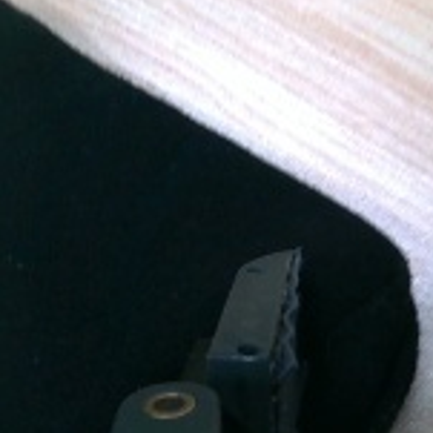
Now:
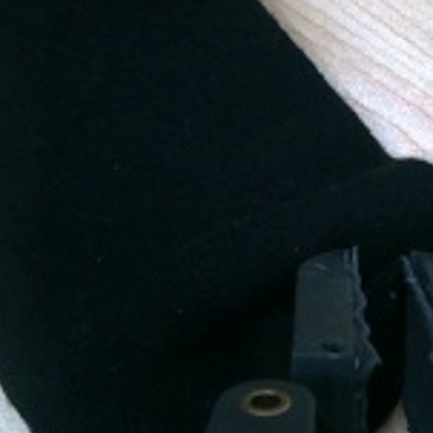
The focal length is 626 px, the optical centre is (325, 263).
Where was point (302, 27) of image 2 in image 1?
[68, 5]
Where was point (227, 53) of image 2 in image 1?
out of view
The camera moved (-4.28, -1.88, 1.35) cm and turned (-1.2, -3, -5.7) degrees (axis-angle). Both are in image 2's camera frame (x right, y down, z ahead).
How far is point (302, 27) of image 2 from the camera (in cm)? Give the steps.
Match in image 1: (68, 5)
Lens distortion: small
Without the rotation = (68, 5) rotated by (1.2, 3, 5.7) degrees = (130, -28)
Disparity in x = 130 - 302 = -172 px
Pixels from centre = 130 - 325 = -195 px
Depth = (focal length * move right - pixels from centre * move ahead) / disparity = (626 * (-4.28) - (-195) * 1.35) / (-172) = (-2679.28 - (-263.25)) / (-172) = -2416.03 / (-172) = 14.0 cm
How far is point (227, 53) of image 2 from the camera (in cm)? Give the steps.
Match in image 1: out of view, so can't triangulate
Estimated depth: about 12.2 cm
